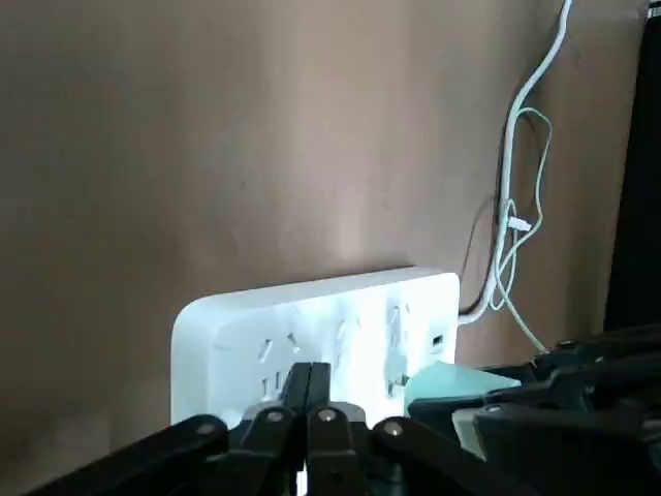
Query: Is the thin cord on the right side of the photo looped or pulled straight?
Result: Looped
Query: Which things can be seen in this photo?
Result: A white power strip, white cables, a pale green object and black gripper parts are visible against a brown surface.
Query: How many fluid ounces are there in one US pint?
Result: There are 16 US fluid ounces in one US pint.
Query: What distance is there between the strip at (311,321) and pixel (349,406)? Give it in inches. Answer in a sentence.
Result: distance from the strip at (311,321) to pixel (349,406) is roughly 1.7 in
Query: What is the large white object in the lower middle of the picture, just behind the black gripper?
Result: A power strip
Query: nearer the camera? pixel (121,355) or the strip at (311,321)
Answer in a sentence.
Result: In the depth comparison of pixel (121,355) and the strip at (311,321), the closer one is pixel (121,355).
